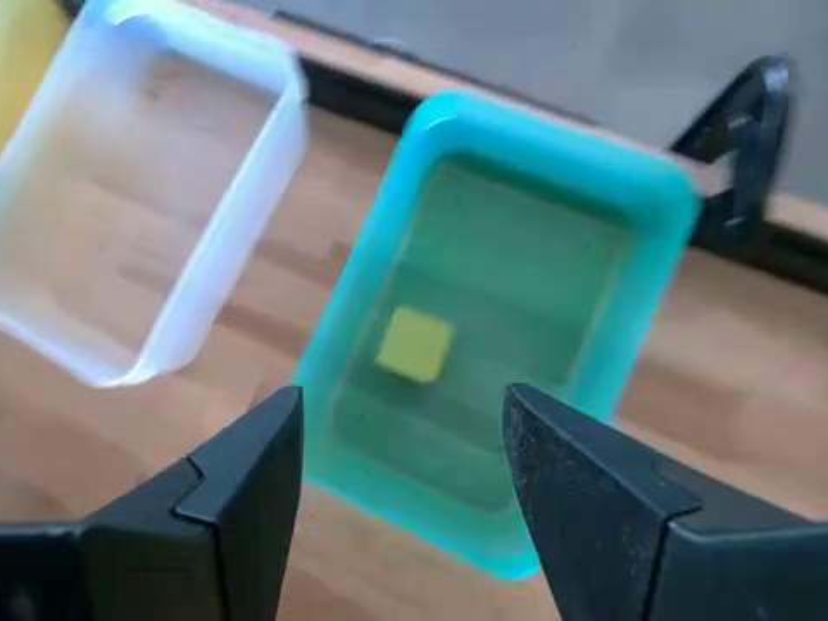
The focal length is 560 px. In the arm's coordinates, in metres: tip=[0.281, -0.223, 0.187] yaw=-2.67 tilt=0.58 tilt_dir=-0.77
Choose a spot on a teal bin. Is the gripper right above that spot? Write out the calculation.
Teal bin: at (640, 190)
Going straight down, the gripper lands at: (452, 413)
Offset right in the picture ≈ 0.092 m
Offset up in the picture ≈ 0.103 m
Picture right, in the arm's axes = (cos(yaw), sin(yaw)) = (cos(-2.67), sin(-2.67)) = (-0.891, -0.454)
Picture up, in the arm's axes = (-sin(yaw), cos(yaw)) = (0.454, -0.891)
Move = offset right * picture right + offset up * picture up = 0.092 * (-0.891, -0.454) + 0.103 * (0.454, -0.891) = (-0.035, -0.134) m
New position = tip + move = (0.281, -0.223) + (-0.035, -0.134) = (0.246, -0.357) m
Distance to move = sqrt((-0.035)^2 + (-0.134)^2) = 0.138 m
Lined up (within 0.02 m)? 0.138 >= 0.02, so no
